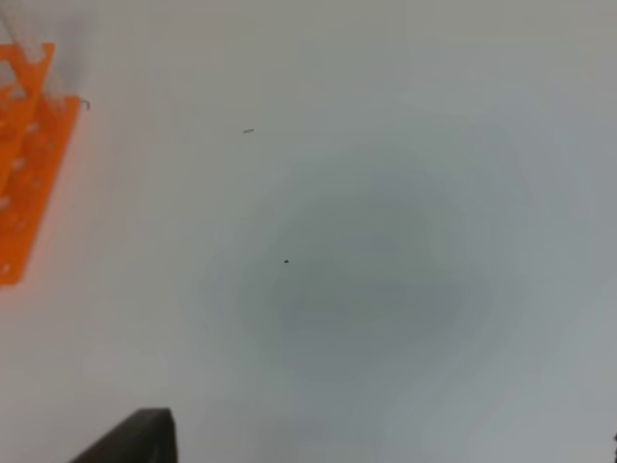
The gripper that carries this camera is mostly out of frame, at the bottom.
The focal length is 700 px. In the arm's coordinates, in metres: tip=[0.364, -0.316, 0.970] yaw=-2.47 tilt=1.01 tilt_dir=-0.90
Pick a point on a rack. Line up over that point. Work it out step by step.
Rack: at (25, 170)
Spot straight below the gripper: below the image
Gap right in the image ≈ -0.229 m
Gap up in the image ≈ 0.284 m
Image right, in the arm's axes = (cos(yaw), sin(yaw)) = (cos(-2.47), sin(-2.47)) = (-0.783, -0.622)
Image up, in the arm's axes = (-sin(yaw), cos(yaw)) = (0.622, -0.783)
Move = gap right × image right + gap up × image up = -0.229 × (-0.783, -0.622) + 0.284 × (0.622, -0.783) = (0.356, -0.080) m
Goal = tip + move = (0.364, -0.316) + (0.356, -0.080) = (0.720, -0.396) m
Length of the move = √(0.356² + (-0.080)²) = 0.365 m
Lined up before the move (within 0.02 m)? 0.365 ≥ 0.02, so no
